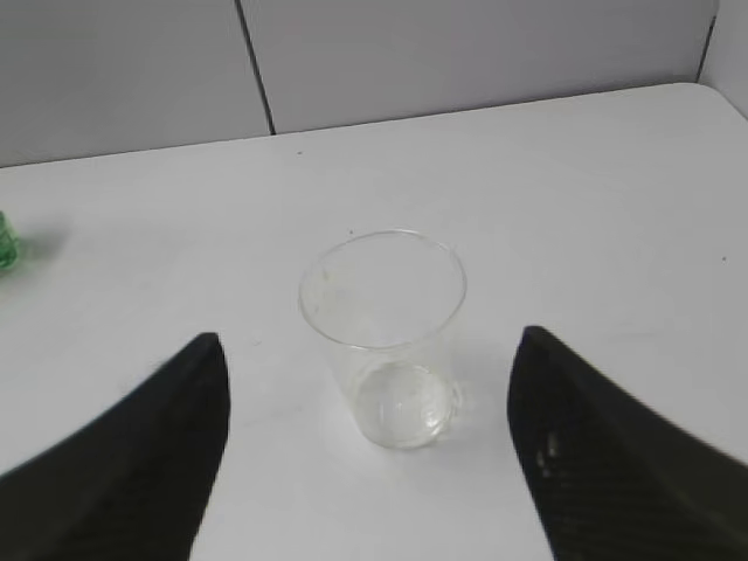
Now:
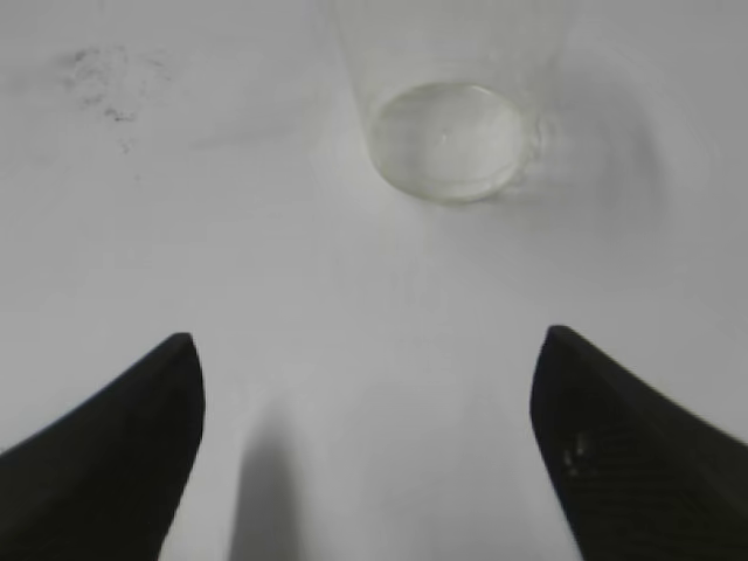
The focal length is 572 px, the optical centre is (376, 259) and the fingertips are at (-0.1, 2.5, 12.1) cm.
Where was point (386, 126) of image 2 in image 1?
[363, 399]
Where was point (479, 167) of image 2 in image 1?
[422, 423]
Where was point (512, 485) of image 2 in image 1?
out of view
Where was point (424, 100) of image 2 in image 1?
[384, 378]
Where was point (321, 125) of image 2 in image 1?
[321, 402]
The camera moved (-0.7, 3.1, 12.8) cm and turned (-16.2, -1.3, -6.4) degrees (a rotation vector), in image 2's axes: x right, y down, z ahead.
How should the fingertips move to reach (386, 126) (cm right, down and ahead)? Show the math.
Match in image 1: (363, 399)
Lens distortion: small
Without the rotation = (363, 399) rotated by (16.2, 1.3, 6.4) degrees = (370, 233)
Parallax in y = 233 - 126 = 107 px
Pixels from centre = 233 - 259 = -26 px
Depth = (focal length · move down - pixels from centre · move ahead) / parallax = (572 · 3.1 - (-26) · 12.8) / 107 = (1773.2 - (-332.8)) / 107 = 2106 / 107 = 19.7 cm
Right of the camera = (x - centre x) · depth / focal length = (386 - 376) · 19.7 / 572 = 0.3 cm
Down from the camera = (y - centre y) · depth / focal length = (126 - 259) · 19.7 / 572 = -4.6 cm
From the fingertips = (right, down, depth) - fingertips = (0.3, -4.6, 19.7) - (-0.1, 2.5, 12.1) = (0.4, -7.1, 7.6) cm
If I closed now, would that point be between the fingertips? no
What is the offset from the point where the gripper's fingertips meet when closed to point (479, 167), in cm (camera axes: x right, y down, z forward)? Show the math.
Match in image 1: (422, 423)
Lens distortion: small
Without the rotation = (422, 423) rotated by (16.2, 1.3, 6.4) degrees = (424, 262)
Parallax in y = 262 - 167 = 95 px
Pixels from centre = 262 - 259 = 3 px
Depth = (focal length · move down - pixels from centre · move ahead) / parallax = (572 · 3.1 - 3 · 12.8) / 95 = (1773.2 - 38.4) / 95 = 1734.8 / 95 = 18.3 cm
Right of the camera = (x - centre x) · depth / focal length = (479 - 376) · 18.3 / 572 = 3.3 cm
Down from the camera = (y - centre y) · depth / focal length = (167 - 259) · 18.3 / 572 = -2.9 cm
From the fingertips = (right, down, depth) - fingertips = (3.3, -2.9, 18.3) - (-0.1, 2.5, 12.1) = (3.4, -5.4, 6.2) cm
If I closed now, would that point be between the fingertips? no
